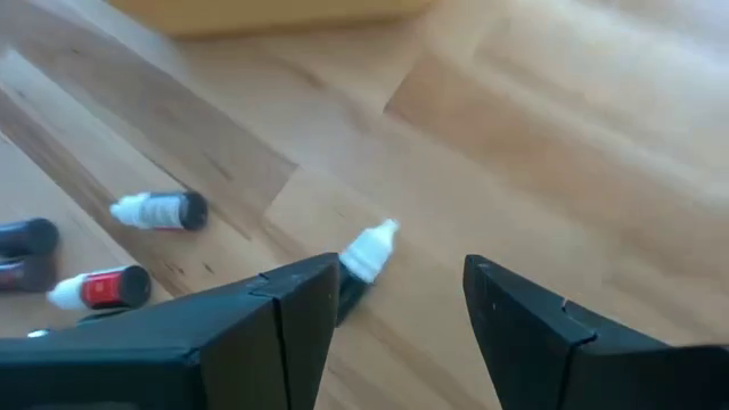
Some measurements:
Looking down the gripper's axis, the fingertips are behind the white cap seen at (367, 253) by 49 millimetres.
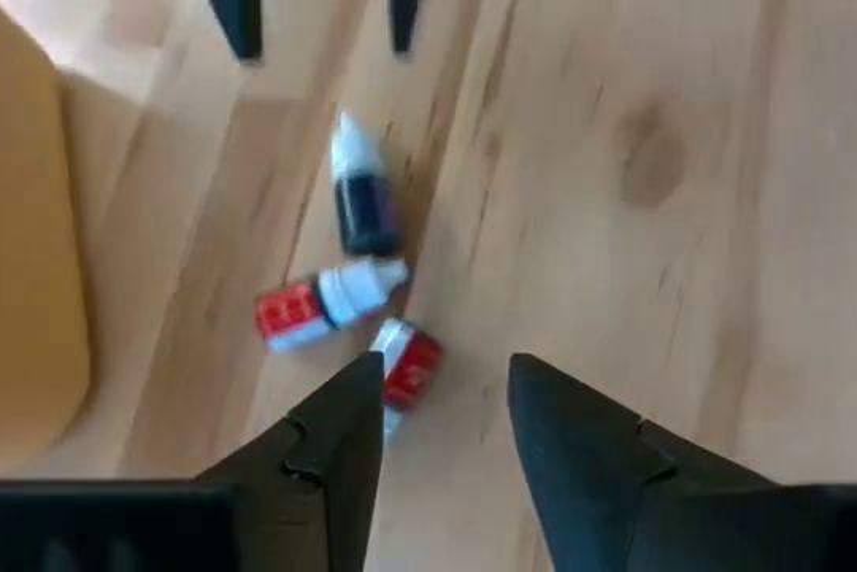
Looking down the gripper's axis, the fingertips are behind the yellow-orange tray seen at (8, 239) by 59 millimetres.
